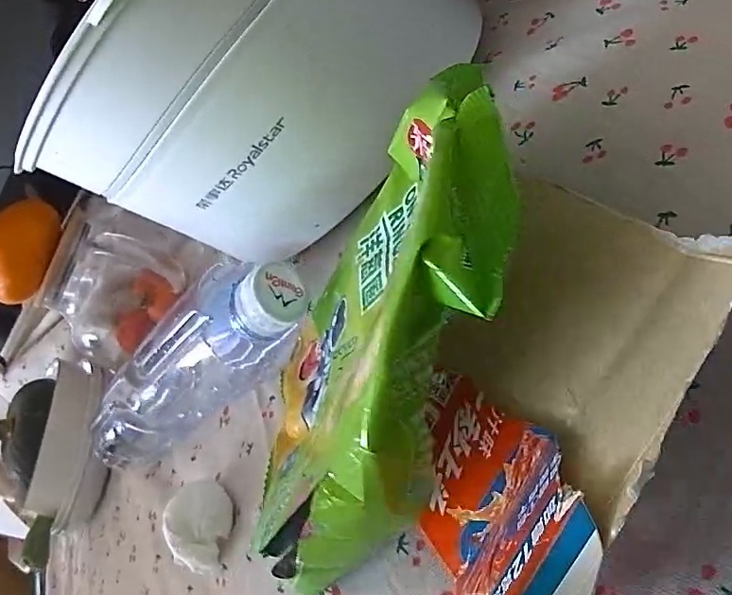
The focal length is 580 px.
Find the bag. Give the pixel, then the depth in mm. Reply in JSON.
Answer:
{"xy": [389, 358], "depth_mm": 134}

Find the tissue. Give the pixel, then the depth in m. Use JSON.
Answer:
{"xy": [200, 528], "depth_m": 0.280}

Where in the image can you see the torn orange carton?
(512,495)

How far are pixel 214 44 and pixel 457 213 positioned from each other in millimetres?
157

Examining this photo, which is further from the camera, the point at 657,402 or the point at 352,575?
the point at 352,575

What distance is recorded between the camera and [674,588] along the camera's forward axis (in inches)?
4.48

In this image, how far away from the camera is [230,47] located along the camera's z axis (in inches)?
9.06

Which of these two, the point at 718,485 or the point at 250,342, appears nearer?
the point at 718,485

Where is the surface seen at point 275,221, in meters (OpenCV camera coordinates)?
(-0.047, -0.040, 0.297)

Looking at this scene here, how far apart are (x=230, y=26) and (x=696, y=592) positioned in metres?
0.260

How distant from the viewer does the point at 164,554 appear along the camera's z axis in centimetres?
34.5

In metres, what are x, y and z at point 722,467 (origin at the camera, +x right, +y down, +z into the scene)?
(0.088, 0.040, 0.121)

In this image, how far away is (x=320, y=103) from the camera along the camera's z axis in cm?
25.8

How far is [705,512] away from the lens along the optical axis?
118 mm

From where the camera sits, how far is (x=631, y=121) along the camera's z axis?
8.02 inches

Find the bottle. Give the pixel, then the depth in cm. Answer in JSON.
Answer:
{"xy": [190, 367], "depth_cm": 30.5}

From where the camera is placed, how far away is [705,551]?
4.43 inches

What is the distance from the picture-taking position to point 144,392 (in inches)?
12.79

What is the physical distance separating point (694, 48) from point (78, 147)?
0.880 feet

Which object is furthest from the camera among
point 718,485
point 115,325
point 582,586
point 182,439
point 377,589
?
point 115,325

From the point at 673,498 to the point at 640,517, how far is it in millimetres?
11
